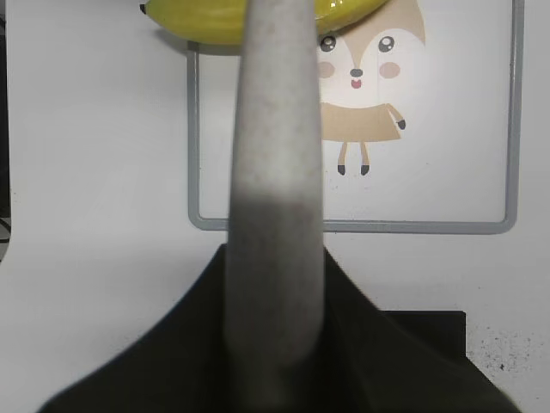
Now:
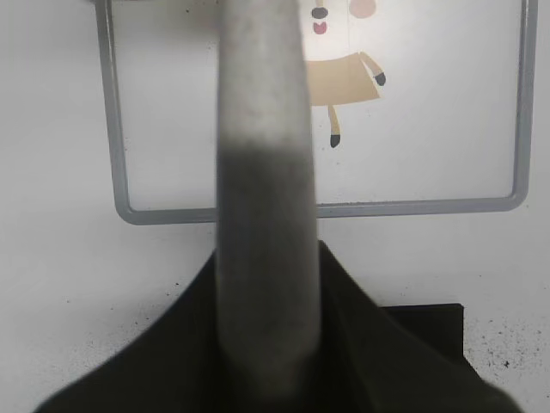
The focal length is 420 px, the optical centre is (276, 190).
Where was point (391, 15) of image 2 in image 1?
[411, 78]
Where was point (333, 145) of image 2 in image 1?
[362, 173]
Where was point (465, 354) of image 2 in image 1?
[467, 355]
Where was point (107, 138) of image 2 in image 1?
[185, 159]
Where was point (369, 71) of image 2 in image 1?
[393, 118]
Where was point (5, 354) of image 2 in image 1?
[77, 336]
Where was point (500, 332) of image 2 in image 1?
[496, 338]
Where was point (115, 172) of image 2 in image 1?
[189, 186]
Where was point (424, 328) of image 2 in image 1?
[432, 330]
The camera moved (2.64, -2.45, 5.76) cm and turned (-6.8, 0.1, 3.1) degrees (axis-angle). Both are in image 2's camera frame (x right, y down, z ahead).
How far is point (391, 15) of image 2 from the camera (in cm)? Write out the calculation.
Same point in image 1: (411, 78)
Lens distortion: small
Without the rotation = (411, 78) rotated by (6.8, -0.1, -3.1) degrees = (408, 15)
Shift in x = 408 − 391 = 17 px
Pixels from centre = 408 − 276 = 132 px
Depth = (focal length × move right − pixels from centre × move ahead) / shift = (420 × 2.64 − 132 × 5.76) / 17 = (1108.8 − 760.32) / 17 = 348.48 / 17 = 20.5 cm
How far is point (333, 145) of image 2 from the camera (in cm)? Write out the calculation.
Same point in image 1: (362, 173)
Lens distortion: small
Without the rotation = (362, 173) rotated by (6.8, -0.1, -3.1) degrees = (360, 118)
Shift in x = 360 − 333 = 27 px
Pixels from centre = 360 − 276 = 84 px
Depth = (focal length × move right − pixels from centre × move ahead) / shift = (420 × 2.64 − 84 × 5.76) / 27 = (1108.8 − 483.84) / 27 = 624.96 / 27 = 23.1 cm
